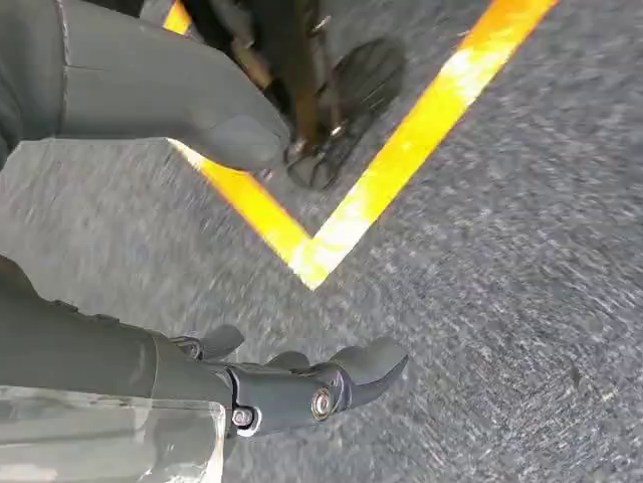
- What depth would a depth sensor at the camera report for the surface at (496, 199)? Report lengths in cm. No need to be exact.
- approx. 59cm
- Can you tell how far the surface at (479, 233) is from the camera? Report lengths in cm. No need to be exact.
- approx. 60cm
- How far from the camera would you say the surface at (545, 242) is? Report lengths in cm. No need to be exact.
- approx. 56cm
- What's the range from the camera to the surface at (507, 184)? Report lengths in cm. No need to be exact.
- approx. 58cm
